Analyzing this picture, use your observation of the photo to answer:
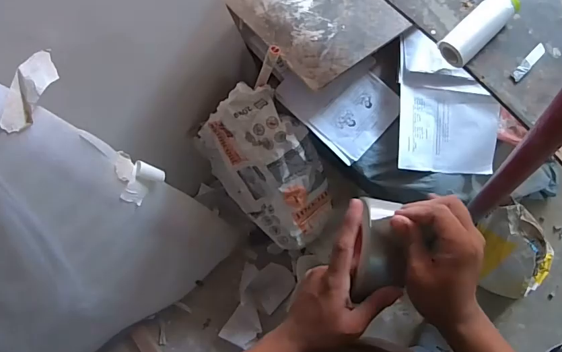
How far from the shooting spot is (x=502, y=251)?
42.28 inches

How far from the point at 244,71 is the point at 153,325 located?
1015mm

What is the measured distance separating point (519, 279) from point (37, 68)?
128.5cm

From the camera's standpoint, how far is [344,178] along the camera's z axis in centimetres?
123.1

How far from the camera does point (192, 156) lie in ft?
4.199

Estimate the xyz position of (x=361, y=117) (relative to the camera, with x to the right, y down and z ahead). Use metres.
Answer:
(0.204, -0.149, 1.041)

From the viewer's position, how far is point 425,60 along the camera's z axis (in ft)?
3.196

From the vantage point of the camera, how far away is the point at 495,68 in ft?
1.985

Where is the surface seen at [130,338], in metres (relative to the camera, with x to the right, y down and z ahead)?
(-0.608, 0.669, 1.508)

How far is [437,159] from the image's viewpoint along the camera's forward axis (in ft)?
3.228

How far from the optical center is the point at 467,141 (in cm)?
97.8

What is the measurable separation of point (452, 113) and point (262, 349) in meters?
0.817

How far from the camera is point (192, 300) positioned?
1485mm

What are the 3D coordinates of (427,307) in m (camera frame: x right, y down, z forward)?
(0.135, 0.129, 0.364)

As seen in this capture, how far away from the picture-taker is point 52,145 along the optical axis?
29.15 inches
